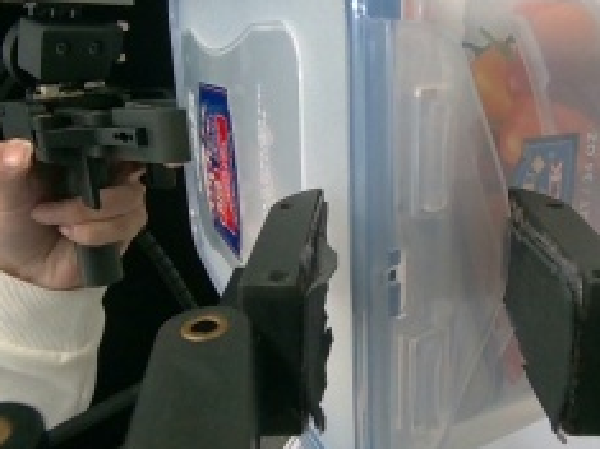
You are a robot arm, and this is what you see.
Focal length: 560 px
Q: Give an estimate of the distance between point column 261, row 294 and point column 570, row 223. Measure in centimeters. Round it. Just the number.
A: 5
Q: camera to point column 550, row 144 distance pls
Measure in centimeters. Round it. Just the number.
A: 12
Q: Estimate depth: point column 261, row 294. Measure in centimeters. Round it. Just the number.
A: 8
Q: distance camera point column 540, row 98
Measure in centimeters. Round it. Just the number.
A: 12
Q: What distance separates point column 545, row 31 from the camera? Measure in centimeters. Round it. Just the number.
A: 11
